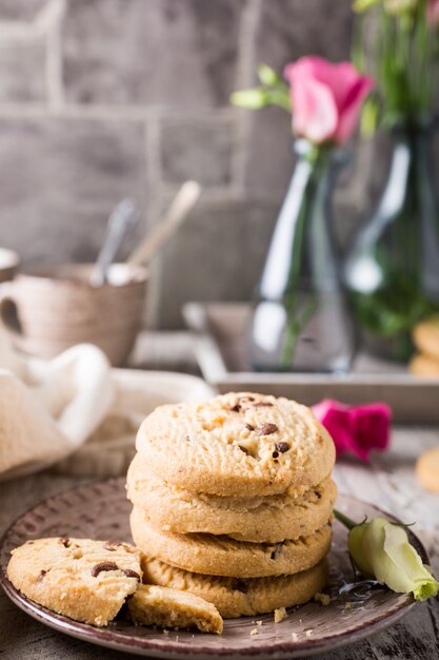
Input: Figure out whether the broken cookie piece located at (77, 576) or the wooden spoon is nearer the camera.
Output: the broken cookie piece
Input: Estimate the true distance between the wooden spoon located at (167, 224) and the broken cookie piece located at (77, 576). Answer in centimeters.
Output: ~37.8 centimeters
